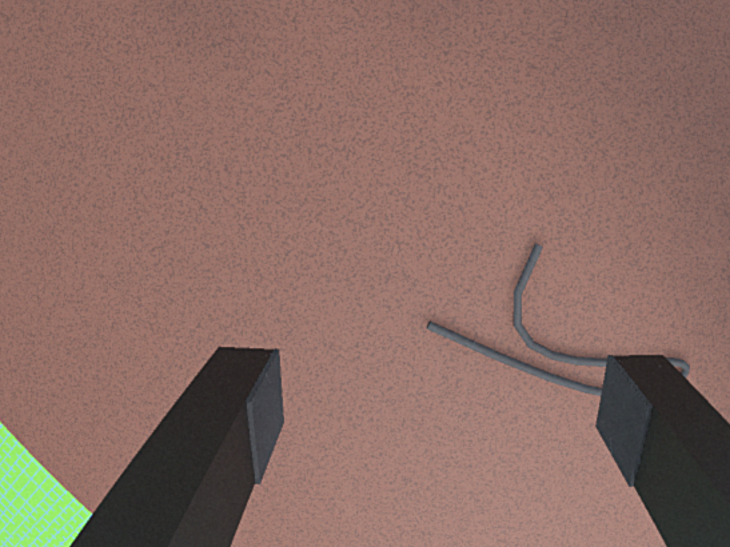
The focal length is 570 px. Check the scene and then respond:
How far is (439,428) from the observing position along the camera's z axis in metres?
0.292

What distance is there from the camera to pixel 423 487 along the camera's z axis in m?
0.300

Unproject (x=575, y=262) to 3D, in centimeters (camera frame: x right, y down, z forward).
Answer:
(10.4, -0.6, 26.8)

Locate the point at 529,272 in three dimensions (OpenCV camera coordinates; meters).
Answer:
(0.079, 0.000, 0.266)

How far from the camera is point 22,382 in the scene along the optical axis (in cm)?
30.0

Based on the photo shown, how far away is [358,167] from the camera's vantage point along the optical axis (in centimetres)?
26.3

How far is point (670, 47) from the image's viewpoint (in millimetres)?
241

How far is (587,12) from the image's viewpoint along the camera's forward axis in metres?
0.240

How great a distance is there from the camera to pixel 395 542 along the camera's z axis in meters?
0.310

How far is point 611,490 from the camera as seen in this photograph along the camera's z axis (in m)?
0.297

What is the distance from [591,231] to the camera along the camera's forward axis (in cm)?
26.4

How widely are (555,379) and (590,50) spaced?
0.545ft

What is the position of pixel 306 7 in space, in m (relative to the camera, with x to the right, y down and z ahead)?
(-0.029, -0.125, 0.247)
